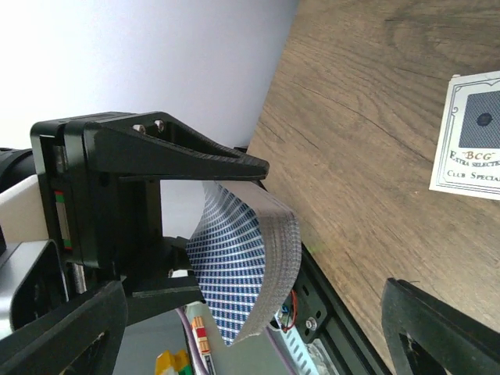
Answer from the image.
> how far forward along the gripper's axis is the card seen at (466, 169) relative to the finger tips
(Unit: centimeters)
About 13.9 cm
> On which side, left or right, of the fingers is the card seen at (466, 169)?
Right
